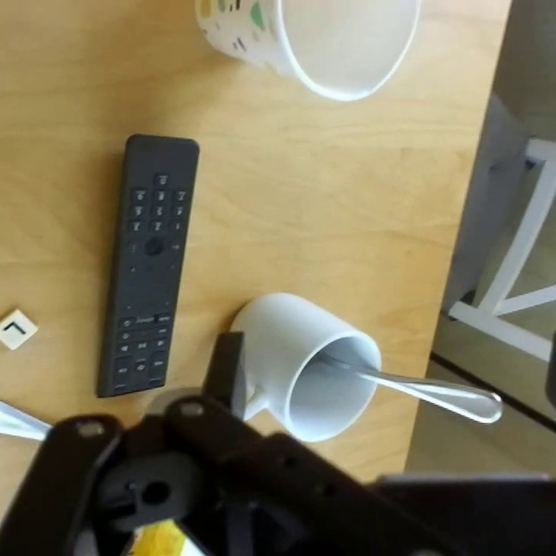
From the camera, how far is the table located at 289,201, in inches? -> The table located at 289,201 sits about 17.0 in away.
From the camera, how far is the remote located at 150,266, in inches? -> The remote located at 150,266 sits about 14.1 in away.
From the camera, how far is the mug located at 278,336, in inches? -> The mug located at 278,336 sits about 15.5 in away.
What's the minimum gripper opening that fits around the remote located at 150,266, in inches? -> It measures about 1.8 in.
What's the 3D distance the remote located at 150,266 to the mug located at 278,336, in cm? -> roughly 10.0 cm
